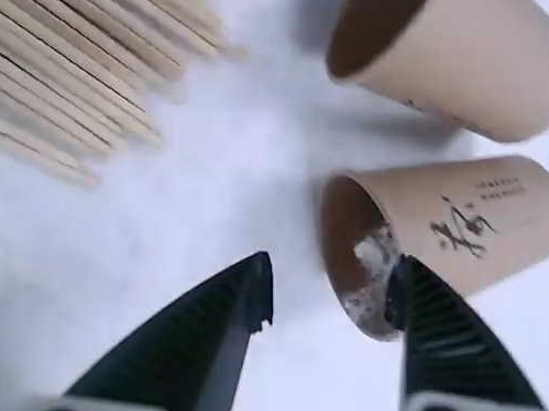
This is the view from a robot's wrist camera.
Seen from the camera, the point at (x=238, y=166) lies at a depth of 23.3 cm.
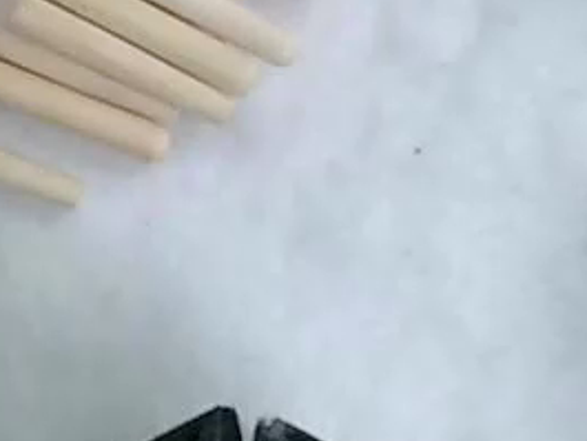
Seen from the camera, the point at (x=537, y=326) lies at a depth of 16.7 cm.
